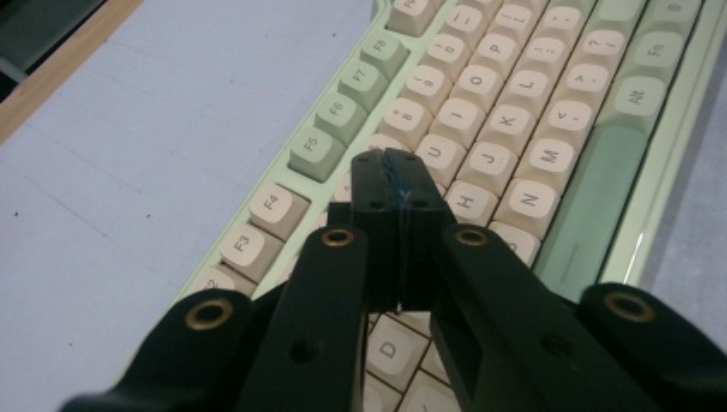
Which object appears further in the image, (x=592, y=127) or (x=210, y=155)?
(x=210, y=155)

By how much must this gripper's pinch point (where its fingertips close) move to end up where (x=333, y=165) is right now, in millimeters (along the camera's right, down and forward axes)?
(-17, -12, 45)

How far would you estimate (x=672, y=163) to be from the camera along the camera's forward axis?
0.130 meters

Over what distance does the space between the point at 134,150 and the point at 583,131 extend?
24.8cm

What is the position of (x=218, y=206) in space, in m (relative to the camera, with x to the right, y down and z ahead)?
(-0.078, 0.000, 0.198)

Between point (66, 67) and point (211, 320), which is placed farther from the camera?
point (66, 67)

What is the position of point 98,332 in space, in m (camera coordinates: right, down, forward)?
(-0.131, 0.062, 0.182)

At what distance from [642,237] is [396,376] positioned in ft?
0.301

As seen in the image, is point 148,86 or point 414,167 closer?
point 414,167

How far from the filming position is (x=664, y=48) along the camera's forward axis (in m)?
0.140

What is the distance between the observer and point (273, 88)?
0.229 m

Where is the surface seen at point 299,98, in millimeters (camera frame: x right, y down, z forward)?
(-38, -63, 219)

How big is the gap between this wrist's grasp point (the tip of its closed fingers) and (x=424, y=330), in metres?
0.048

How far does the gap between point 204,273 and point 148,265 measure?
0.081m

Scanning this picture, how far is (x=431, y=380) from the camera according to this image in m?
0.111

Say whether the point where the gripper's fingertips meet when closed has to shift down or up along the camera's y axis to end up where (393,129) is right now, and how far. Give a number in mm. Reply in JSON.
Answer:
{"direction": "up", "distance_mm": 26}

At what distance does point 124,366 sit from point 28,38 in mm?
1557

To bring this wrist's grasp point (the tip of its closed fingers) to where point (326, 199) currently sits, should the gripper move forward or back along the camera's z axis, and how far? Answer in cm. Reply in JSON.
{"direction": "forward", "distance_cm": 4.0}

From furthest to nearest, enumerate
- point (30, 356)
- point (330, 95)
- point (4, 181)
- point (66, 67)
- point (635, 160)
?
point (66, 67) > point (4, 181) > point (30, 356) > point (330, 95) > point (635, 160)

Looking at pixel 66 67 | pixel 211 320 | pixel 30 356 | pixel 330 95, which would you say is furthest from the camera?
pixel 66 67

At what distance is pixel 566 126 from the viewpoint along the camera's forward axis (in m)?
0.135

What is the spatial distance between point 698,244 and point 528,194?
0.067m

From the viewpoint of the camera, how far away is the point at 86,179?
0.236 metres

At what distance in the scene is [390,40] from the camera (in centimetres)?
16.6

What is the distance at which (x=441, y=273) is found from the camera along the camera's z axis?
3.10 inches

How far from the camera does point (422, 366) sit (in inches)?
4.55

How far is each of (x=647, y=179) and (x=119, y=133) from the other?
0.291 metres
